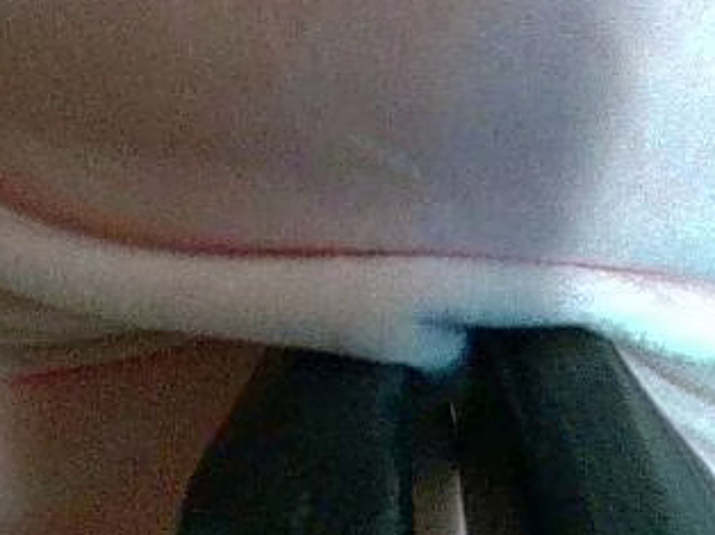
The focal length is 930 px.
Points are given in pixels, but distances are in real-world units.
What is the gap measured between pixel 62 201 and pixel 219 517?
3.0 cm

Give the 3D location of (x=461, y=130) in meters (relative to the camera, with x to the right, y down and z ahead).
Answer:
(0.008, -0.011, 0.071)

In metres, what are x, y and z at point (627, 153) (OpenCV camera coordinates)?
(0.022, -0.009, 0.073)

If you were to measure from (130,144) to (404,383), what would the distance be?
2.8 centimetres

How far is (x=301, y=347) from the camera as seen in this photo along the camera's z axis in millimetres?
72

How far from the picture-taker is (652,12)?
0.231 feet

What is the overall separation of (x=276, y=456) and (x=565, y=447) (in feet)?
0.068

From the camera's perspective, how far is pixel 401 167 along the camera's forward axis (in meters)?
0.072

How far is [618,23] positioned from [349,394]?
0.035 meters

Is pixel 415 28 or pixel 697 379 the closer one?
pixel 415 28

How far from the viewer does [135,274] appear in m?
0.076

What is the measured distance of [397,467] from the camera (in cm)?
6.7

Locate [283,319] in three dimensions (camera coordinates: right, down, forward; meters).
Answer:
(-0.006, 0.004, 0.071)

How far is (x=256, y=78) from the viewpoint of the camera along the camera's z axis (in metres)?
0.069

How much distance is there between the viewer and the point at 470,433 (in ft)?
0.254

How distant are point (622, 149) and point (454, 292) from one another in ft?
0.058

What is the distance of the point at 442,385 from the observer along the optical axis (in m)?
0.076

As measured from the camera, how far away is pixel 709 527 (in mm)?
66

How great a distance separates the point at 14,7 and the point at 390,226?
3.4 cm
